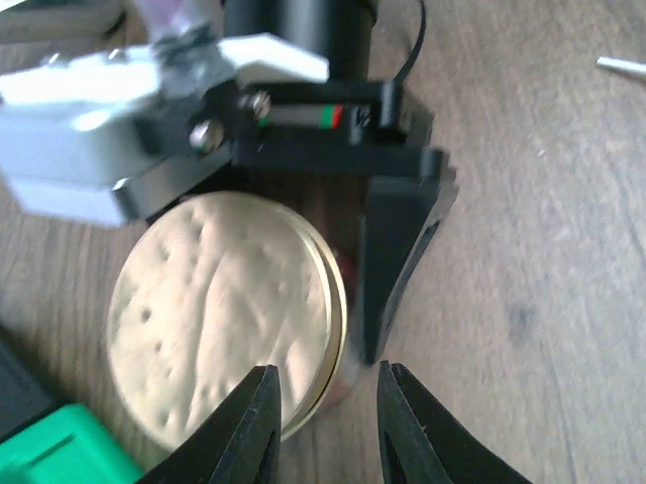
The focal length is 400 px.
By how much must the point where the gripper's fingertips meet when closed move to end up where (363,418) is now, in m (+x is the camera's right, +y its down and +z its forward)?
(0.015, 0.039, 0.071)

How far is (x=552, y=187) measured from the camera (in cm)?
16.4

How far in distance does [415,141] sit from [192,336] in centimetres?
9.9

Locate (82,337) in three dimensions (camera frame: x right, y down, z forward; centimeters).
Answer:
(-14.1, 5.3, 22.5)

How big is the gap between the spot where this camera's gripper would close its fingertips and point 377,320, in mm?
47

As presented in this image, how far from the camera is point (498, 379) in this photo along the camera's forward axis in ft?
0.51

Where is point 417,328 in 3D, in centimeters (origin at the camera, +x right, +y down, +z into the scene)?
(3.8, 3.5, 16.8)

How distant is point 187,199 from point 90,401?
0.463 feet

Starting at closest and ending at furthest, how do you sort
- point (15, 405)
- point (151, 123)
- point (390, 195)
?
point (151, 123)
point (390, 195)
point (15, 405)

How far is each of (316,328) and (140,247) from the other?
7.2 centimetres

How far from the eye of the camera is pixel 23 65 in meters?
0.31

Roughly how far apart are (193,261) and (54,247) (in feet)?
0.57

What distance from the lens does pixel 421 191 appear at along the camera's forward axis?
0.367 feet

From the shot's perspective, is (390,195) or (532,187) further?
(532,187)

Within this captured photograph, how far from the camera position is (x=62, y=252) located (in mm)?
247

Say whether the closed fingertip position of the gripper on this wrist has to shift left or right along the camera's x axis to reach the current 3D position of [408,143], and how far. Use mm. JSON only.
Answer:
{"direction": "right", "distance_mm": 26}

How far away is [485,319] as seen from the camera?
161 millimetres

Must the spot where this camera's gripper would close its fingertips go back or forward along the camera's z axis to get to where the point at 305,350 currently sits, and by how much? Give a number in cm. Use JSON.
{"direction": "forward", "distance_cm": 1.9}

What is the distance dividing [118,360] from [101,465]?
6.2cm

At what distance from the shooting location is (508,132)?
17.6 cm

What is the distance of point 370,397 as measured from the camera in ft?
0.55

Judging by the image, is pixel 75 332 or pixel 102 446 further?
pixel 75 332

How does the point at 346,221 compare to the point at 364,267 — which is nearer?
the point at 364,267

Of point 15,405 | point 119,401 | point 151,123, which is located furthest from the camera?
point 119,401

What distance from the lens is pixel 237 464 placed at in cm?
6.0

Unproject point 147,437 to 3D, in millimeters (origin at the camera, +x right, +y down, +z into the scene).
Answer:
(-90, 96, 196)

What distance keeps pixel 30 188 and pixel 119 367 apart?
7.0cm
